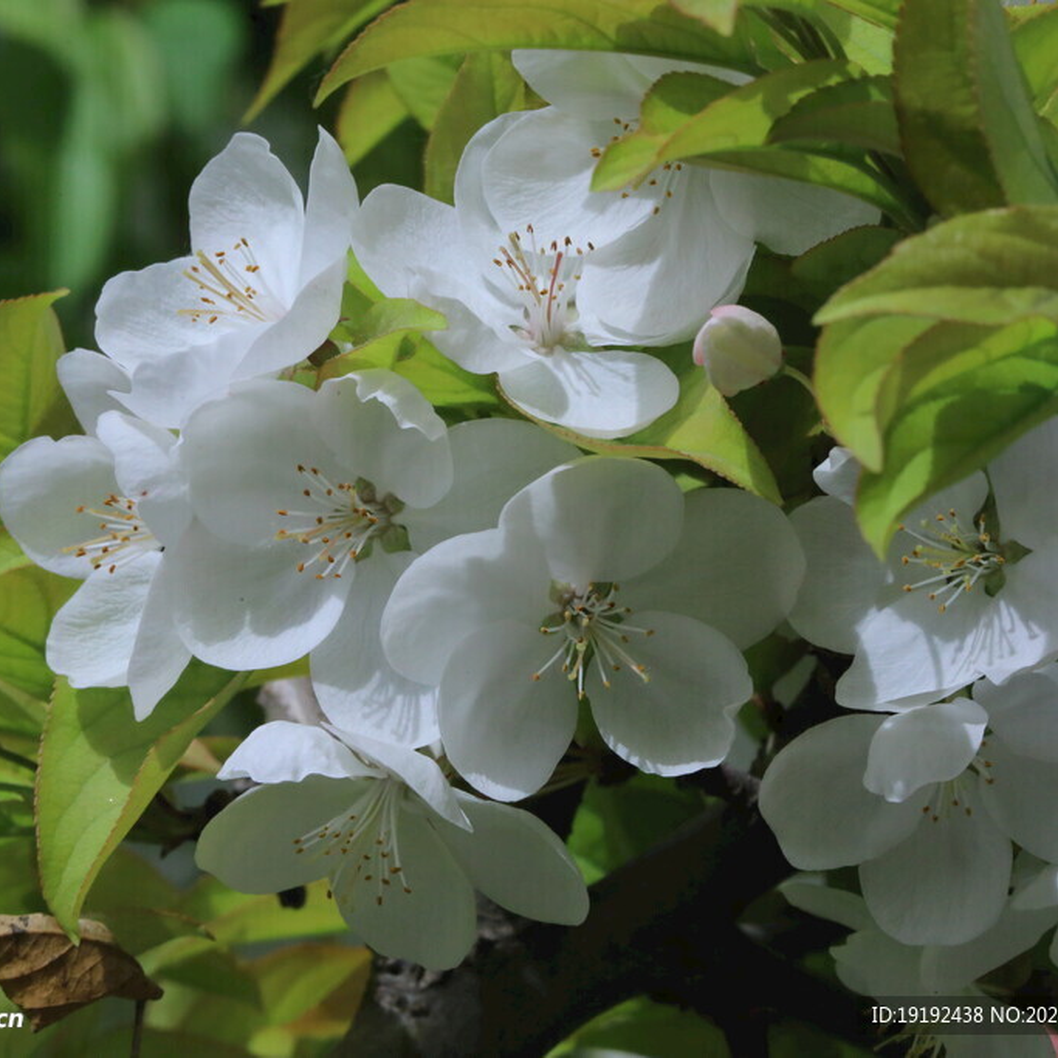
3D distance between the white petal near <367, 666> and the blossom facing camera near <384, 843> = 1 inch
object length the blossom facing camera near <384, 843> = 2 inches
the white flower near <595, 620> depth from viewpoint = 9 inches
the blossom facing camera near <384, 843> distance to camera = 9 inches
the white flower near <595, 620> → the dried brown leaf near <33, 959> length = 3 inches
